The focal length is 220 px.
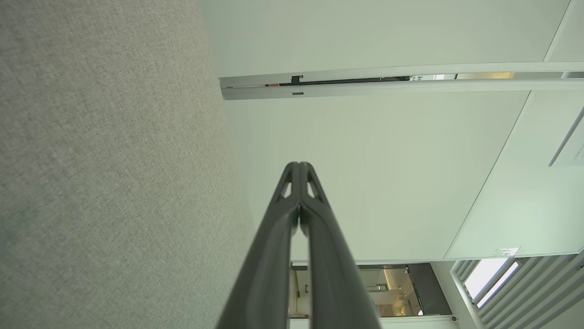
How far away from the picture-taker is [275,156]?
848 mm

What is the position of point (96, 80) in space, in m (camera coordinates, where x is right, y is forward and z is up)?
(-0.135, 0.150, 0.053)

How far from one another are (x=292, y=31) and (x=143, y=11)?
498mm

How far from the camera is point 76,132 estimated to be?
136 millimetres

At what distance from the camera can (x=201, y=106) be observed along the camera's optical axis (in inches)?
11.72

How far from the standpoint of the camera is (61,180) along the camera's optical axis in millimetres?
127

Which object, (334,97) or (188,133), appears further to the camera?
(334,97)

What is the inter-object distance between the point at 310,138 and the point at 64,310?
2.381 feet

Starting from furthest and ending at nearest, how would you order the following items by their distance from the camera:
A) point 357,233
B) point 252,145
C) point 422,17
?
point 357,233
point 252,145
point 422,17

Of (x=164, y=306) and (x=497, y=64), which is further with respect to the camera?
(x=497, y=64)

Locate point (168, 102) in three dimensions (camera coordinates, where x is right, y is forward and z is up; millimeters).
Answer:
(-125, 226, 56)

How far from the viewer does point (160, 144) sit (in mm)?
211

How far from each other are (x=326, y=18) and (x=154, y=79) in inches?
21.41

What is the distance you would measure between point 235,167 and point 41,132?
1.023ft

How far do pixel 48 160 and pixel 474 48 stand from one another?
885 mm

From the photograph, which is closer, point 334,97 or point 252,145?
point 334,97

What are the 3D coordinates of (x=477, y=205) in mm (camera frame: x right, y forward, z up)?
(774, 904, -204)

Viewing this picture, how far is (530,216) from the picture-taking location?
0.925 meters

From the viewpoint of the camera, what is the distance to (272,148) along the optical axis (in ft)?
2.732

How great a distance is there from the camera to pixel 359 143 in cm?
80.2

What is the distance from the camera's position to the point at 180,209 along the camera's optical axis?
9.45 inches

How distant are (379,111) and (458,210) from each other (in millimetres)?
609

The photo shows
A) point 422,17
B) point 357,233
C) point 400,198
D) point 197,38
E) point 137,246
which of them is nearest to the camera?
point 137,246
